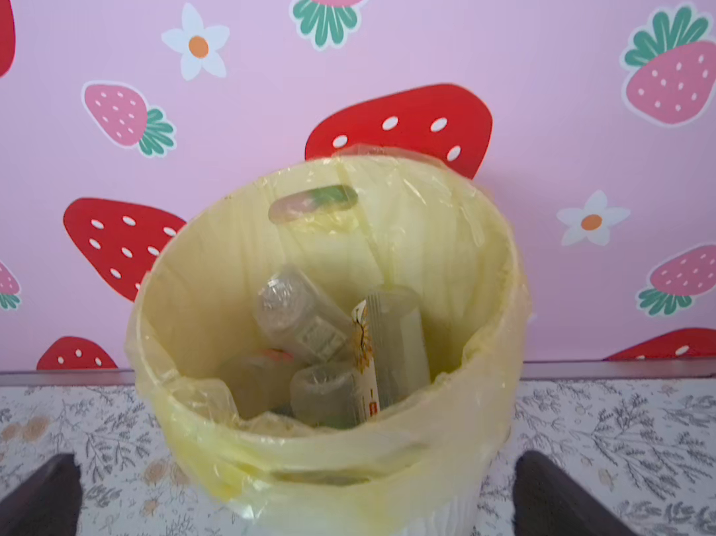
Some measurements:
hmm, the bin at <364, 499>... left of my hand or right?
right

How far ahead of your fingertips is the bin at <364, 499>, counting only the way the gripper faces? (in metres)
0.084

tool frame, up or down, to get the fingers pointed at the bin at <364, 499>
down

